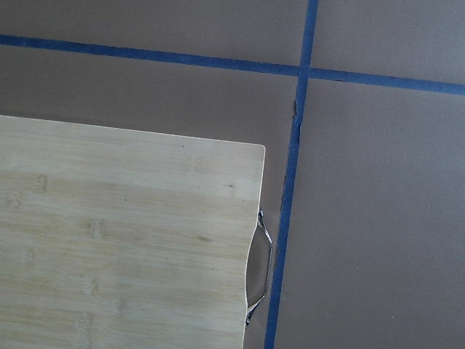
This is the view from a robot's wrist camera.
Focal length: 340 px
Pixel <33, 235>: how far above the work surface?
roughly 0.7 in

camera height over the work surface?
roughly 13.8 in

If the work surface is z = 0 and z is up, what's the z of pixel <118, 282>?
roughly 0.6 in

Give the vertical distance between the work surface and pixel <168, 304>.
roughly 0.6 in

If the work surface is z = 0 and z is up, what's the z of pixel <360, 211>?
roughly 0.0 in

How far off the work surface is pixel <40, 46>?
roughly 0.0 in

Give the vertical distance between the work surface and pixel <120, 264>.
roughly 0.6 in

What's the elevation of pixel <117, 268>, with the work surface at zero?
roughly 0.6 in

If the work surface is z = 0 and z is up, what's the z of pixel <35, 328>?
roughly 0.7 in

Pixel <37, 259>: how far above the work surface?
roughly 0.8 in

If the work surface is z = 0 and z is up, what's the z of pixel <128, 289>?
roughly 0.7 in

